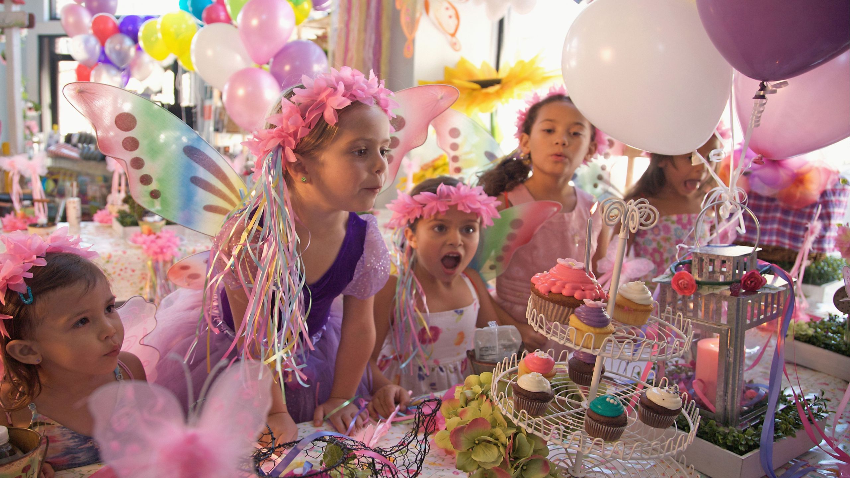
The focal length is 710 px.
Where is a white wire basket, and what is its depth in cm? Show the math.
Pixel: (575, 406)
Endpoints: (490, 390), (694, 435)
Size in pixels = √((694 − 490)² + (435 − 390)²) = 209 px
Real size ≈ 31.4 cm
Distance from the camera = focal length × real size ÷ size in pixels = 710 × 31.4 ÷ 209 = 106.7 cm
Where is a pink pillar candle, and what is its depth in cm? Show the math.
Pixel: (708, 366)
Endpoints: (707, 339), (712, 404)
Size in pixels = √((712 − 707)² + (404 − 339)²) = 65 px
Real size ≈ 11.9 cm
Distance from the camera = focal length × real size ÷ size in pixels = 710 × 11.9 ÷ 65 = 130.0 cm
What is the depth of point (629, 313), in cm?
106.2
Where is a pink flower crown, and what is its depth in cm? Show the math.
Pixel: (319, 107)
Endpoints: (244, 144), (377, 78)
Size in pixels = √((377 − 244)² + (144 − 78)²) = 148 px
Real size ≈ 24.4 cm
Distance from the camera = focal length × real size ÷ size in pixels = 710 × 24.4 ÷ 148 = 117.1 cm
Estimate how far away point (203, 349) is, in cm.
138.9
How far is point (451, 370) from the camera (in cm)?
162.6
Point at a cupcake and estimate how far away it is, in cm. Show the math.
Pixel: (563, 290)
Endpoints: (530, 304), (595, 277)
Size in pixels = √((595 − 530)² + (304 − 277)²) = 70 px
Real size ≈ 10.4 cm
Distance from the camera = focal length × real size ÷ size in pixels = 710 × 10.4 ÷ 70 = 105.5 cm
